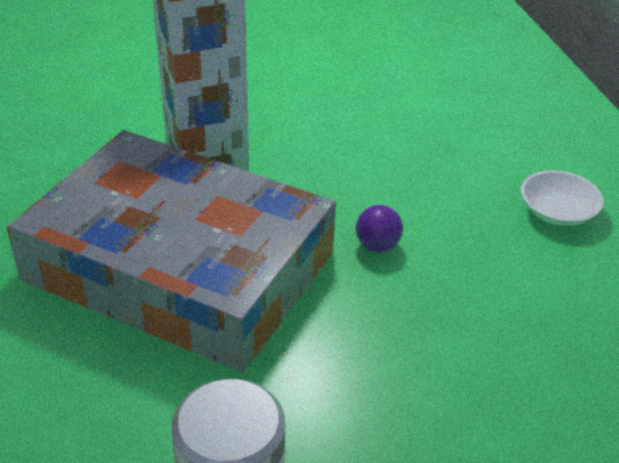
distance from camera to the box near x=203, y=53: 817 millimetres
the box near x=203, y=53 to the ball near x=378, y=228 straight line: 220 millimetres
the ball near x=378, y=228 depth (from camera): 801 millimetres
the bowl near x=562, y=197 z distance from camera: 891 millimetres
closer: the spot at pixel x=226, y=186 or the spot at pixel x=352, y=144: the spot at pixel x=226, y=186
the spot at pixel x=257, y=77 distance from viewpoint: 1052 millimetres
